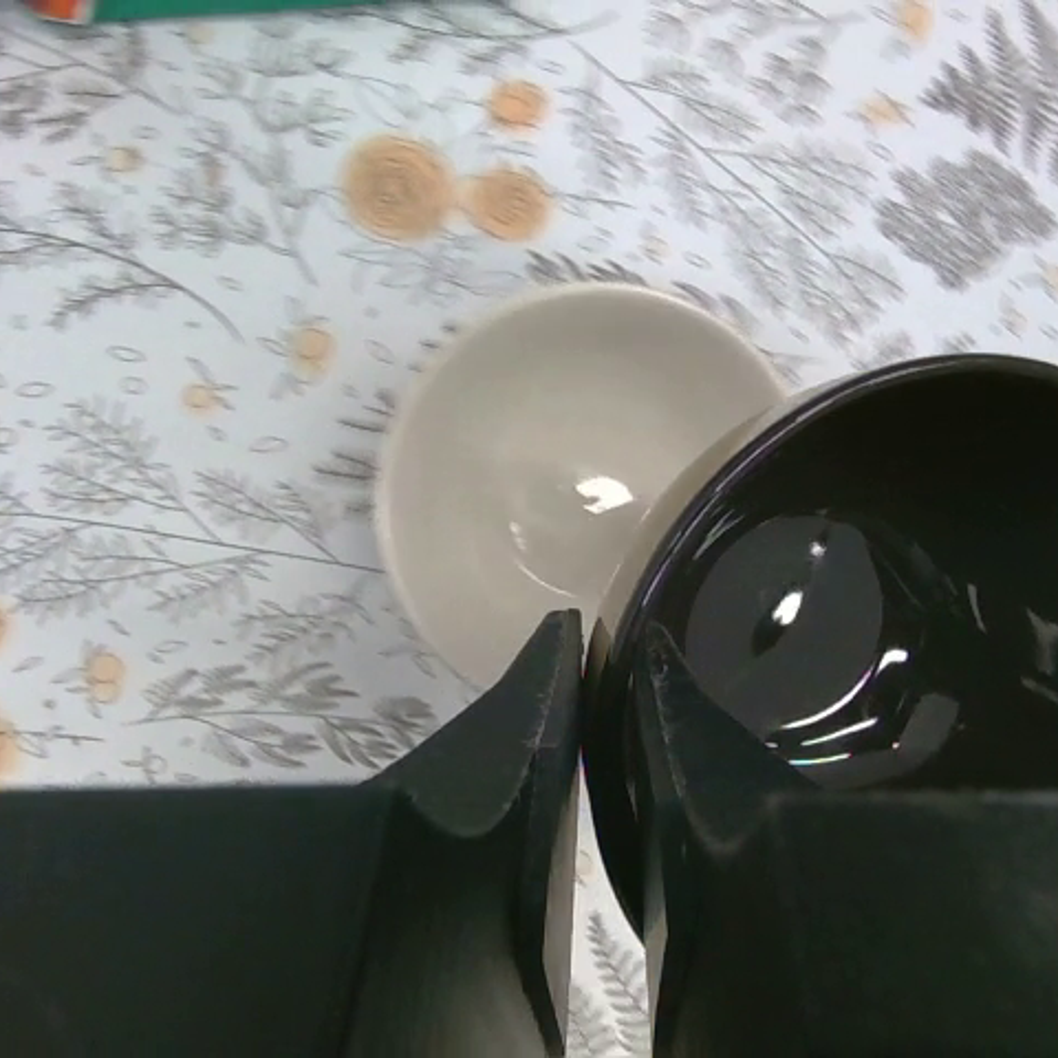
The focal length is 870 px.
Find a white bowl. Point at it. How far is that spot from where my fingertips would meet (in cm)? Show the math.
Where the fingertips would meet: at (607, 641), depth ~ 14.9 cm
White bowl: at (532, 446), depth ~ 25.9 cm
Forward = object depth - fingertip depth = 25.9 - 14.9 = 11.0 cm
Right of the fingertips ~ -2.3 cm
Down from the fingertips ~ -4.5 cm
Total distance = sqrt(forward**2 + right**2 + down**2) = sqrt(11.0**2 + (-2.3)**2 + (-4.5)**2) = 12.1 cm
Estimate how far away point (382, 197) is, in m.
0.312
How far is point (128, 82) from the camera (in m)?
0.304
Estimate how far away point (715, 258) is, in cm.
32.7
